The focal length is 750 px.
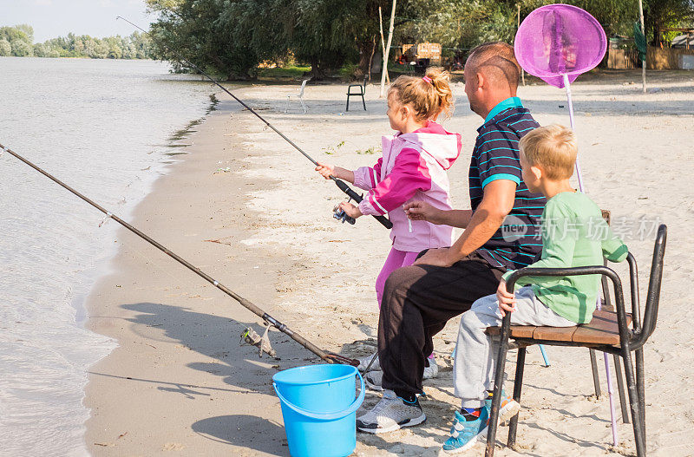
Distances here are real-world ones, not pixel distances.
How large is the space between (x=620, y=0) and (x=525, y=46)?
29.0 m

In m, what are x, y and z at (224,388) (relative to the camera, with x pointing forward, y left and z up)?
(3.77, 0.62, -0.81)

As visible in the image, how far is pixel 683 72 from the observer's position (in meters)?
31.2

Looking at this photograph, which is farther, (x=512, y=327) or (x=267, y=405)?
(x=267, y=405)

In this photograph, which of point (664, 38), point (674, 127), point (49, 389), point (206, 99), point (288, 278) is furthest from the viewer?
point (664, 38)

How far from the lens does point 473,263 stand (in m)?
3.16

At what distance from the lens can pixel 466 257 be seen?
3209 millimetres

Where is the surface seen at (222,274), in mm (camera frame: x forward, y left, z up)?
(5750, 956, -353)

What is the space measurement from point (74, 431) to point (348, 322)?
1743 mm

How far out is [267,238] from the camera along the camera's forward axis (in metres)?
6.84

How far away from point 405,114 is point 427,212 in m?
0.59

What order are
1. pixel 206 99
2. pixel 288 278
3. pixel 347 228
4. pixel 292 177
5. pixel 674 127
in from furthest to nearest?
pixel 206 99 > pixel 674 127 > pixel 292 177 > pixel 347 228 > pixel 288 278

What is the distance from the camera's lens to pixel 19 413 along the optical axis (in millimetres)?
3830

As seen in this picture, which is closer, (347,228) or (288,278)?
(288,278)

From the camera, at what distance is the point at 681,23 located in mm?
42062

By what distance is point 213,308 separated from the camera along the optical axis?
16.7 feet

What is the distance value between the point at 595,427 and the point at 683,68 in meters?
34.7

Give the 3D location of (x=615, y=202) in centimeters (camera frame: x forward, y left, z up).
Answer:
(729, -261, 25)

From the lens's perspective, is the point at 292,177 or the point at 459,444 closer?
the point at 459,444

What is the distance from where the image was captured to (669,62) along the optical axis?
34594 mm

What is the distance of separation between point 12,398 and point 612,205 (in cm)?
547

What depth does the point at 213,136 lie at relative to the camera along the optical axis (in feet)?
54.5

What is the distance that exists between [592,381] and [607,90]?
2158 centimetres
